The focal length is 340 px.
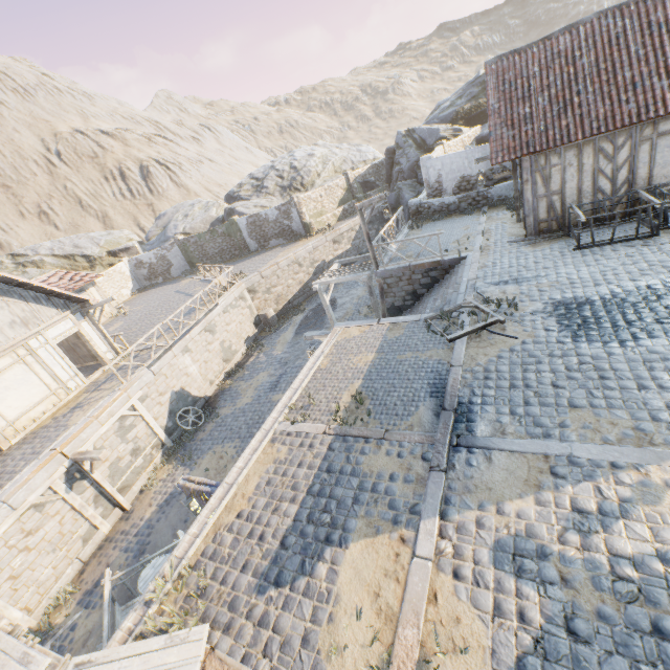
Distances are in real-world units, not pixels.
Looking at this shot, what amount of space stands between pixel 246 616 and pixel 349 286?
20836mm

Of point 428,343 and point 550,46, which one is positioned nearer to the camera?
point 428,343

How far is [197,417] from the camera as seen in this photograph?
635 inches

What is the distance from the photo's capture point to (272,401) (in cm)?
1512

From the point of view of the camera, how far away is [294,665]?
4.21 metres

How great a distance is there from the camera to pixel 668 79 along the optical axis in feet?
31.4

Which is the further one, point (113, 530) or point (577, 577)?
point (113, 530)

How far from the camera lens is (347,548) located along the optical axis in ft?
17.1

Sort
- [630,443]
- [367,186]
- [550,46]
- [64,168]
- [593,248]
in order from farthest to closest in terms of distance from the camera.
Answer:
[64,168] → [367,186] → [550,46] → [593,248] → [630,443]

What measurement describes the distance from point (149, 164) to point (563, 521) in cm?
6804

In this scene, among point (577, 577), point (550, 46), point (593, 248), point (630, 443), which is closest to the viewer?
point (577, 577)

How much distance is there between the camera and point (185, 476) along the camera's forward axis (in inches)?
324

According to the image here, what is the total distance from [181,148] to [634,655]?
3206 inches

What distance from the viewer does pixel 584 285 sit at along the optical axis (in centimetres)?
897

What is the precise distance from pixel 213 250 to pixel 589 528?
31.8 meters

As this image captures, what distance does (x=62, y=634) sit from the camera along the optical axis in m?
9.11

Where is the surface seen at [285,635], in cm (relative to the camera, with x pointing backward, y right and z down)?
(-451, -67, 405)

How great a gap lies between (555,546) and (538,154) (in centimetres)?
1176

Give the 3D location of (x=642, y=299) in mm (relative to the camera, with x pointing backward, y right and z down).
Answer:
(-7734, 7094, -810)

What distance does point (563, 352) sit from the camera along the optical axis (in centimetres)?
718

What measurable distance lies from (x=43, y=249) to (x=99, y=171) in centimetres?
3222

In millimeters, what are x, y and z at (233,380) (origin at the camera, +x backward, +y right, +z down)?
(-18000, -5428, 2447)

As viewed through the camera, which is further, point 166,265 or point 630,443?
point 166,265
